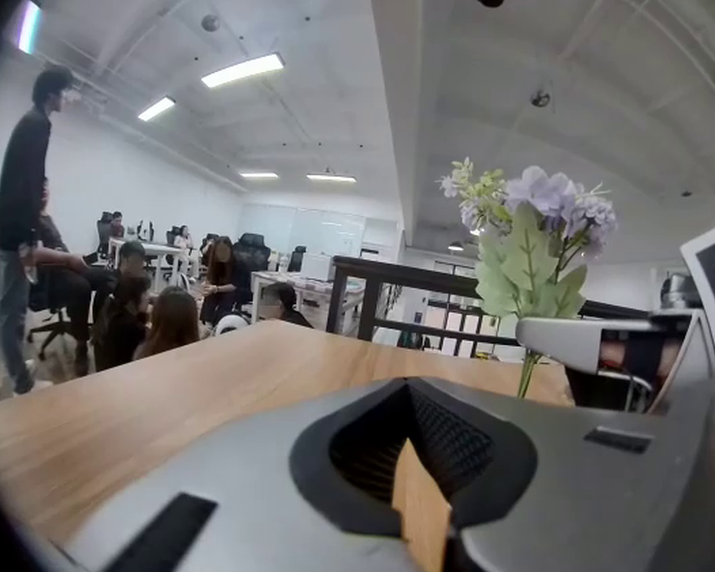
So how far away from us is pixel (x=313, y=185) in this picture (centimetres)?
Approx. 522.2 cm.
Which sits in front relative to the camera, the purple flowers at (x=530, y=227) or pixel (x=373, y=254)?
The purple flowers at (x=530, y=227).
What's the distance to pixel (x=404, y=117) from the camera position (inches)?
Approx. 48.6 in.
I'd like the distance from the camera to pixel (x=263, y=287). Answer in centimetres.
Approx. 180.1 cm.
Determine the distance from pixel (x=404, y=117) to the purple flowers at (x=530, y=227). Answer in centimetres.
Approx. 163.7 cm.
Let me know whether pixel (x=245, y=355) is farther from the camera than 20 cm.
Yes.
